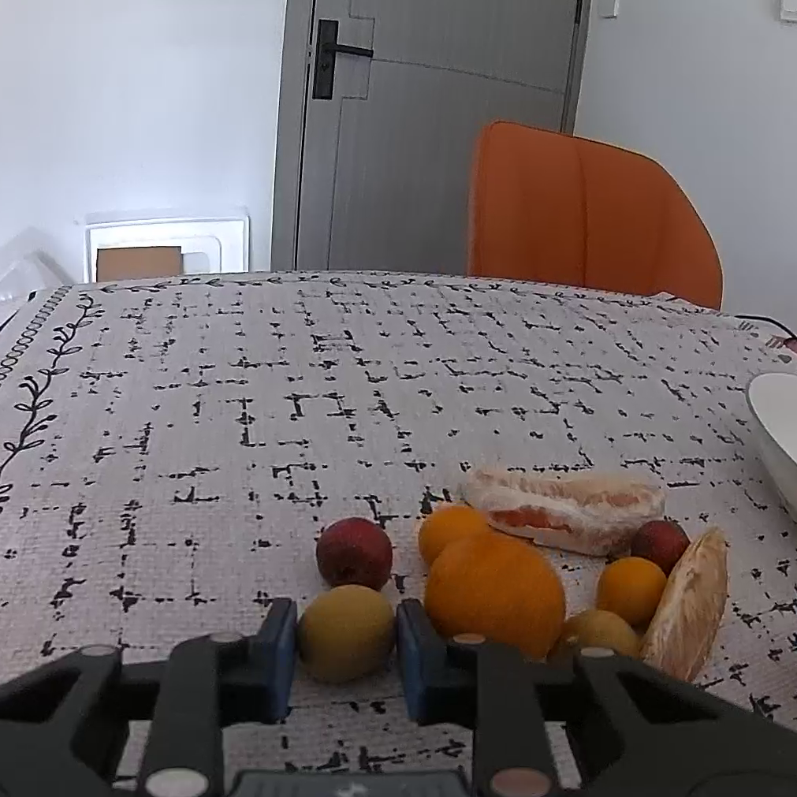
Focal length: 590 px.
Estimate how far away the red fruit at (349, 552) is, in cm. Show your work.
Physical size ≈ 2.4 cm
Endpoints: (315, 550), (393, 555)
Size in the image = √((393 − 315)² + (555 − 550)²) = 78 px
Distance from the camera = focal length × physical size ÷ size in the image = 590 × 2.4 ÷ 78 = 18.2 cm
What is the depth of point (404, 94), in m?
1.361
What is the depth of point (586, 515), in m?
0.200
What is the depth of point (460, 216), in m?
1.600
